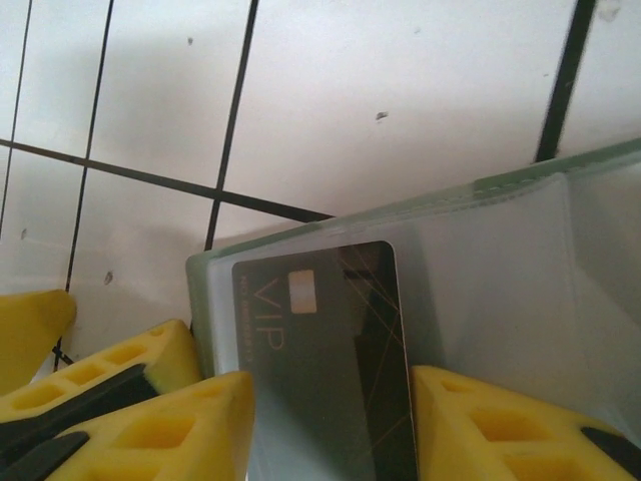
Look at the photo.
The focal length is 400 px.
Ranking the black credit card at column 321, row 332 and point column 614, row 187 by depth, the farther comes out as the black credit card at column 321, row 332.
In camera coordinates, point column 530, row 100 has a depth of 8.7 cm.
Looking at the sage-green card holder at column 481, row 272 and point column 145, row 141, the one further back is point column 145, row 141.
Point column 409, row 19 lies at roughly 10.4 cm from the camera.
